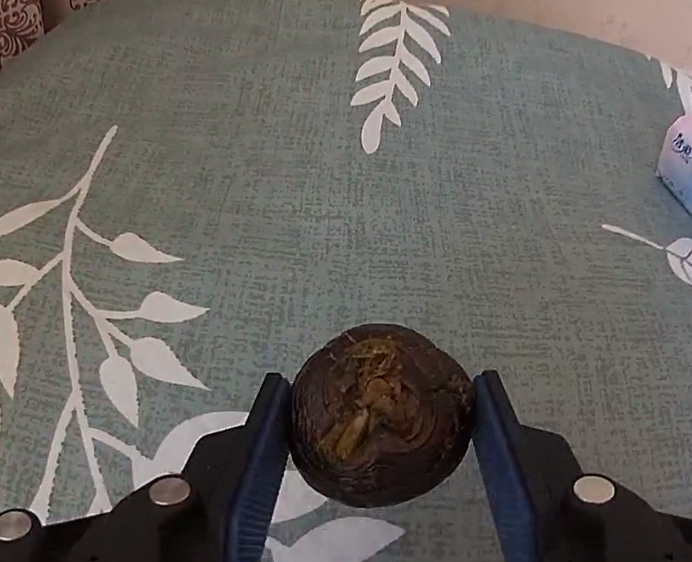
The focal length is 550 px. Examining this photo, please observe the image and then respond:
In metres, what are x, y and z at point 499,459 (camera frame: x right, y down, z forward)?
(0.027, 0.032, 0.091)

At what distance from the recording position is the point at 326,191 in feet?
0.837

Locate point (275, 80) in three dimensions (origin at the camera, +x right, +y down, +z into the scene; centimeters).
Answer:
(-4.4, -12.1, 31.3)

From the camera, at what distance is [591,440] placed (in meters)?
0.180

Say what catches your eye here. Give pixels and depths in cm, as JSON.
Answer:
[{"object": "teal leaf-print tablecloth", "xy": [210, 195], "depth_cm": 24.7}, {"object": "dark brown round fruit", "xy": [383, 417], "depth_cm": 10.5}]

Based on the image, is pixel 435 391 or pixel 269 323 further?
pixel 269 323

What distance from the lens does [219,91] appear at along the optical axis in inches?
12.02

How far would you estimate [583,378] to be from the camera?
7.72 inches

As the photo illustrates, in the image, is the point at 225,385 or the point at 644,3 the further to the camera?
the point at 644,3

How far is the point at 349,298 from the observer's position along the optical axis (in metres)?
0.213

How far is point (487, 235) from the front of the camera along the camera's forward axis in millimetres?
245

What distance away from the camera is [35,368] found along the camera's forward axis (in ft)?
0.565

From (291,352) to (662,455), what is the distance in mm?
146

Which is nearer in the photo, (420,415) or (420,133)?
(420,415)

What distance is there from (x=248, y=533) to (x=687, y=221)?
29.7 centimetres

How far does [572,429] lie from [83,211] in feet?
0.735

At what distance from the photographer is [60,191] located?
0.771ft

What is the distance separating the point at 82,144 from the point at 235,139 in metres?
0.086
